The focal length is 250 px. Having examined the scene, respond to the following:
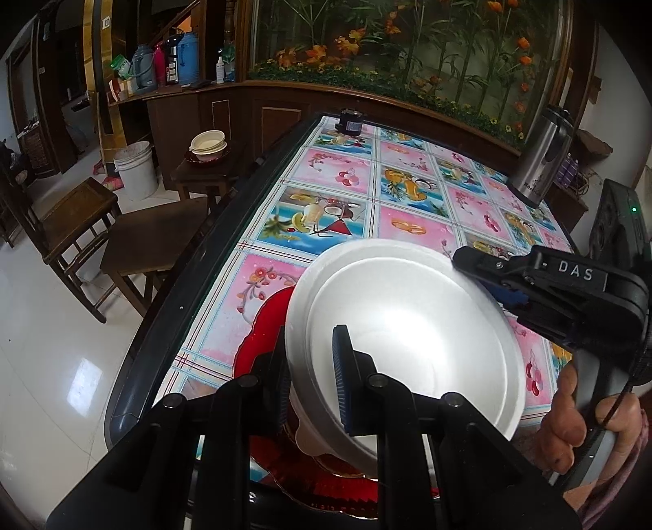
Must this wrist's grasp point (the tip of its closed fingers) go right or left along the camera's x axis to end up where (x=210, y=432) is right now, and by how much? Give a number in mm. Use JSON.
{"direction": "left", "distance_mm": 29}

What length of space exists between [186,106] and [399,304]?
1490 millimetres

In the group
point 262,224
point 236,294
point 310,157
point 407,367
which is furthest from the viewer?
point 310,157

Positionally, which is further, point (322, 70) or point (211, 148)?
point (322, 70)

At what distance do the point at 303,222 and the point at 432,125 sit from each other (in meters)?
1.209

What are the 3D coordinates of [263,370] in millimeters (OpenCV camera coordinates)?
(-19, 38, 87)

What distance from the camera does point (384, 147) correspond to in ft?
1.715

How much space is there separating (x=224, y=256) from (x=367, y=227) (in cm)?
18.5

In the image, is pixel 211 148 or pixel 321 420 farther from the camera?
pixel 211 148

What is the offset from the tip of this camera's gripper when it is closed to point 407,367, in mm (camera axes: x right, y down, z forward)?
(60, 29, 13)

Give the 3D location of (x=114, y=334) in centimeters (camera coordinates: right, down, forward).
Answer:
(-90.8, 30.9, 85.1)

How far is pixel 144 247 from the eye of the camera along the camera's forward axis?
0.630 m

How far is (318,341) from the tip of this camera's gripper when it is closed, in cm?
0.8

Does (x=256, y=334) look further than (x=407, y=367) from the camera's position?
Yes

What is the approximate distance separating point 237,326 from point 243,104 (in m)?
1.413

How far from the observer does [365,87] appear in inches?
41.59

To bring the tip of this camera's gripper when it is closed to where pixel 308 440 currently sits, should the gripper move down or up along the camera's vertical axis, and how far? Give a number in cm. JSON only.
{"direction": "down", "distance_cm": 6.7}

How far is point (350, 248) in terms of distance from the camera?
14.4 centimetres

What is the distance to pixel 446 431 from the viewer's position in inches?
2.04

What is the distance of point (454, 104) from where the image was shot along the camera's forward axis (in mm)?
1006

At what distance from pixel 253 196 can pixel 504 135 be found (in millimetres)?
1533

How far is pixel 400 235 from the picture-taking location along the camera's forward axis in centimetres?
32.4

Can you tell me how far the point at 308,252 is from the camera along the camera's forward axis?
0.287 m

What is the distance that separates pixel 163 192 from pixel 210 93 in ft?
2.721

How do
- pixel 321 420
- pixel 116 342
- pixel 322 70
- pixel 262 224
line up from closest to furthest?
pixel 321 420 → pixel 262 224 → pixel 116 342 → pixel 322 70

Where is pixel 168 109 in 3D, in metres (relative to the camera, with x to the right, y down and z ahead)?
(-0.844, -0.917, 1.072)

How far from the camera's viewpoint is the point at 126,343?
33.28 inches
